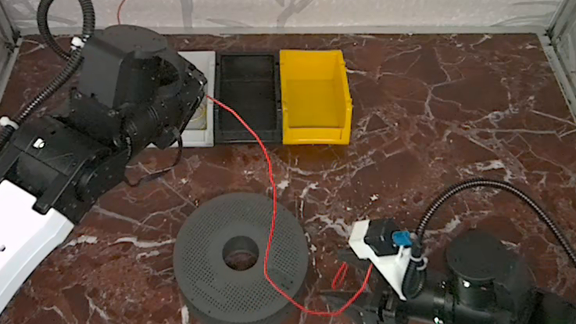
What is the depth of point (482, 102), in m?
1.13
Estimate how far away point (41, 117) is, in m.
0.49
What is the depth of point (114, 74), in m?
0.47
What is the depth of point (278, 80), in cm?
106.4
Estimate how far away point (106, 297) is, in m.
0.88
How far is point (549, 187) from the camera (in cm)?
100.2
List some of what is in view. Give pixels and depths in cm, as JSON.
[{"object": "yellow plastic bin", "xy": [313, 84], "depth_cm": 114.0}]
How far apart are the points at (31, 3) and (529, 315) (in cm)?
107.0
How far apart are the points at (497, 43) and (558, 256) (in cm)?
47.6
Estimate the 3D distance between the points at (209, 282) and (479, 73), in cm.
69.8
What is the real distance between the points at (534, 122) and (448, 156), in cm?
19.3
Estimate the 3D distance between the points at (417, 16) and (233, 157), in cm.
53.3
